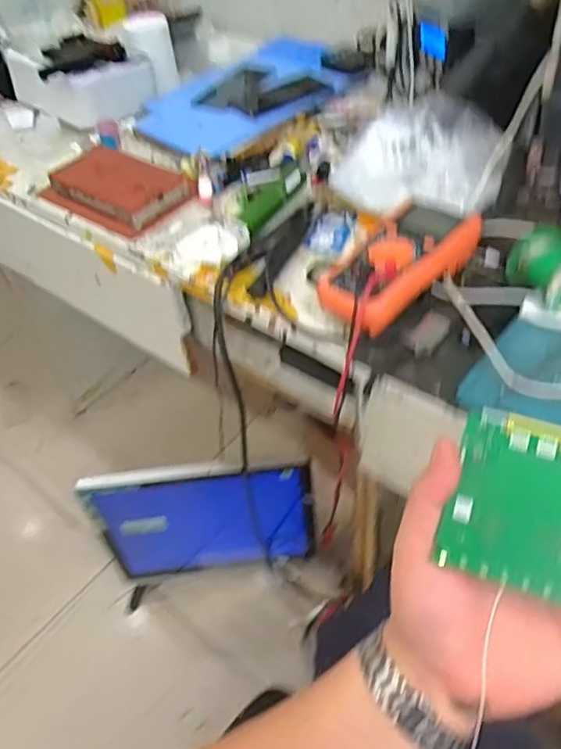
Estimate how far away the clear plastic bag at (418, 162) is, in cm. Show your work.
Opposite edges: (336, 164), (507, 163)
Real size ≈ 20.1 cm
Size in pixels = √((507 − 336)² + (164 − 163)²) = 171 px
Focal length ≈ 590 px
Distance from the camera = focal length × real size / size in pixels = 590 × 20.1 / 171 = 69.4 cm
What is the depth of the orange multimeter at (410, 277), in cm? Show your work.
Opposite edges: (325, 311), (482, 220)
Real size ≈ 18.6 cm
Size in pixels = √((482 − 325)² + (311 − 220)²) = 181 px
Distance from the camera = focal length × real size / size in pixels = 590 × 18.6 / 181 = 60.6 cm
